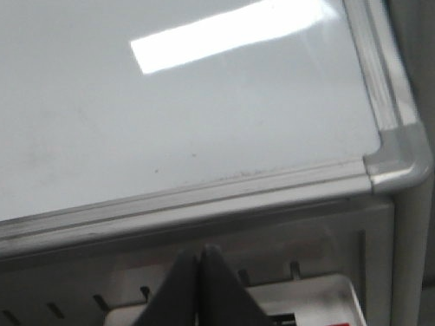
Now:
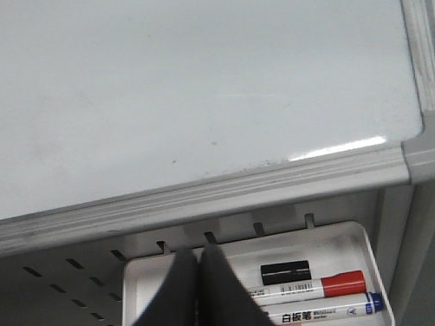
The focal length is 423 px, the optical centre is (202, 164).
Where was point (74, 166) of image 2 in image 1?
[65, 174]
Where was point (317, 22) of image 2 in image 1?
[286, 56]
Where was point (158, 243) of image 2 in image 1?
[142, 289]
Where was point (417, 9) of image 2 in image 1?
[369, 45]
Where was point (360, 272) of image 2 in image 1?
[347, 325]
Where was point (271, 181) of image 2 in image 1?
[244, 190]
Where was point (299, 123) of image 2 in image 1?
[270, 139]
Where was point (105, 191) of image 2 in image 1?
[90, 197]
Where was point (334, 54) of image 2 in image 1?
[301, 81]
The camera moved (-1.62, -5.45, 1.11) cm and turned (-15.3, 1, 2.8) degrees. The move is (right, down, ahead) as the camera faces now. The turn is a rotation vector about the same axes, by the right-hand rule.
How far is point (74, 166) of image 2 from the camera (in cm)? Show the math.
In image 1: (65, 174)
Lens distortion: small
Corrected for the turn = (65, 174) rotated by (15.3, -1, -2.8) degrees = (51, 66)
Parallax in y = 66 - 166 = -100 px
Pixels from centre = 66 - 164 = -98 px
Depth = (focal length * move down - pixels from centre * move ahead) / parallax = (423 * (-5.45) - (-98) * 1.11) / (-100) = (-2305.35 - (-108.78)) / (-100) = -2196.57 / (-100) = 22.0 cm
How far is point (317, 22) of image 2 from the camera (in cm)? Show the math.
In image 1: (286, 56)
Lens distortion: small
Corrected for the turn = (286, 56) rotated by (15.3, -1, -2.8) degrees = (279, -80)
Parallax in y = -80 - 22 = -102 px
Pixels from centre = -80 - 164 = -244 px
Depth = (focal length * move down - pixels from centre * move ahead) / parallax = (423 * (-5.45) - (-244) * 1.11) / (-102) = (-2305.35 - (-270.84)) / (-102) = -2034.51 / (-102) = 19.9 cm
